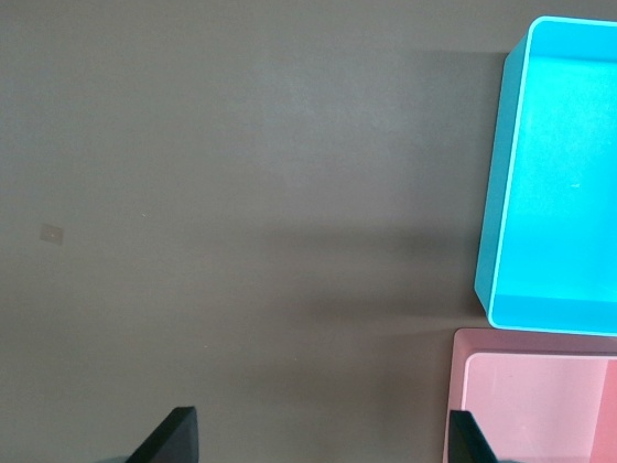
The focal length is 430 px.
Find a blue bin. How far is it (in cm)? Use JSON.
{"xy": [593, 241], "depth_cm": 55.8}
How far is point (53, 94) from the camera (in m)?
0.52
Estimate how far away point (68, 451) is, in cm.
64.5
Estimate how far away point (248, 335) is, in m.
0.60
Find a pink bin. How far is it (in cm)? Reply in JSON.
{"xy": [566, 406], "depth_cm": 61.2}
